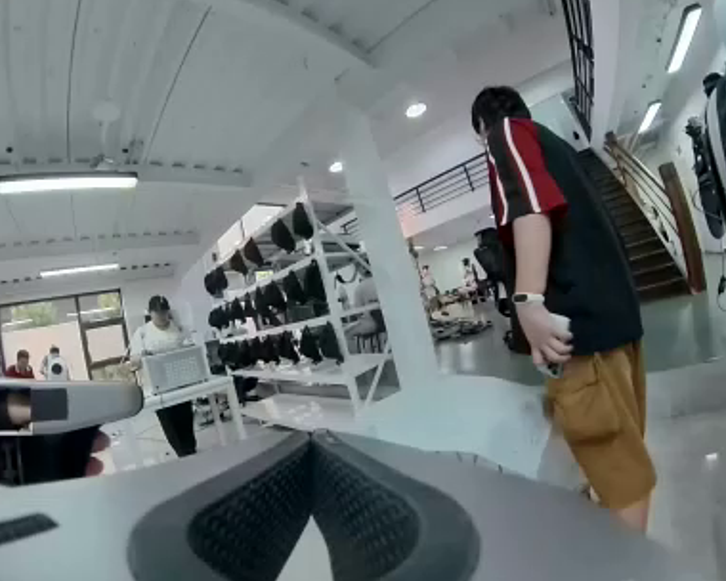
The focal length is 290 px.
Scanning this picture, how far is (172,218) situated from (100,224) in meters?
1.021

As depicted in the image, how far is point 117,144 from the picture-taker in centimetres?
181.0

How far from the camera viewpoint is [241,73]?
5.627 feet

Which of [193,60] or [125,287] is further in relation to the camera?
[125,287]

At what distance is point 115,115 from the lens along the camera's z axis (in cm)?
130.0

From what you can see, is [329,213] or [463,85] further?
[463,85]

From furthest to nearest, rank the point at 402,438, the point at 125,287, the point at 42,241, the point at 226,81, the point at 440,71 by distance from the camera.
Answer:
the point at 440,71 > the point at 125,287 > the point at 42,241 > the point at 226,81 > the point at 402,438

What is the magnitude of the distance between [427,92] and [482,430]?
7.736 m

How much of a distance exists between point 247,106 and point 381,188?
4.374 ft

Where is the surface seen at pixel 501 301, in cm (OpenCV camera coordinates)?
(127.7, 9.4, 262.4)

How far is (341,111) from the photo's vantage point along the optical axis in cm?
215.9

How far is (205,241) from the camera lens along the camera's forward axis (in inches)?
167.97

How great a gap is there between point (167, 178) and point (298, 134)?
4.639 ft

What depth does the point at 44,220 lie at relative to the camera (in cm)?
218.7

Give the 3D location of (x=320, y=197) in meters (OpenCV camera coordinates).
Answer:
(-0.295, -0.666, 2.010)

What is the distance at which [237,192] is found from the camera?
333.1 centimetres

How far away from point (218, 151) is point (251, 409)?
2.876 m

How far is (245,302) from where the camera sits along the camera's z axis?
2487 mm

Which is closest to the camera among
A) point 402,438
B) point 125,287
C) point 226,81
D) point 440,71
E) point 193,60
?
point 402,438

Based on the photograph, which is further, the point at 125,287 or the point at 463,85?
the point at 463,85

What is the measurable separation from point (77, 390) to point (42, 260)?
5256 mm

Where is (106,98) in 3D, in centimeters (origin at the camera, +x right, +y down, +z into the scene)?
(-175.2, -140.2, 134.1)

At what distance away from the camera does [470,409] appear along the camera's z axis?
2.829 ft
